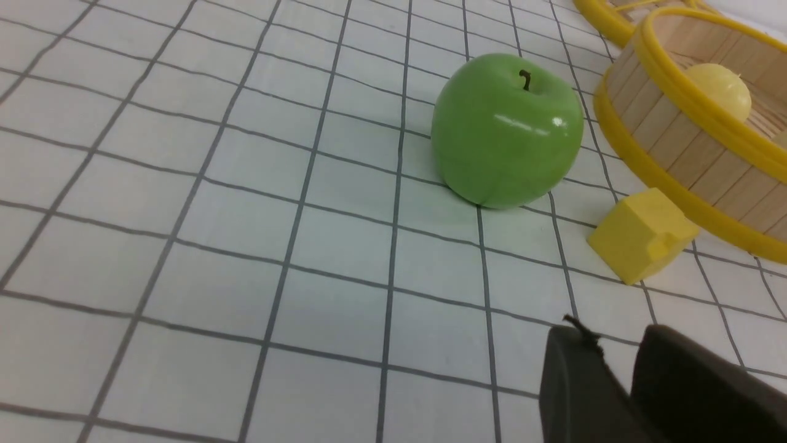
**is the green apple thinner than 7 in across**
Yes.

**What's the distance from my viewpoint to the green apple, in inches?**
10.4 in.

